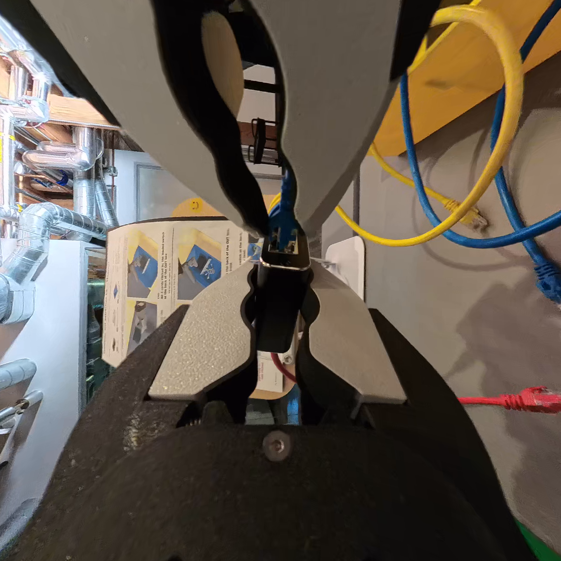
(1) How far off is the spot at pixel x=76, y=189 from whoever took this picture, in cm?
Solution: I'd estimate 287.4 centimetres.
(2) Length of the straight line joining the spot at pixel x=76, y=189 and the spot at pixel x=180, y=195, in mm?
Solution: Around 1348 millimetres.
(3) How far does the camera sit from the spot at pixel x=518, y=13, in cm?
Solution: It's about 14.0 centimetres away.
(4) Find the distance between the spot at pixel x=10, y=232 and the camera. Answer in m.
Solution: Estimated at 2.188 metres.
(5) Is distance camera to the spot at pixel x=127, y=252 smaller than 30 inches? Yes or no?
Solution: yes
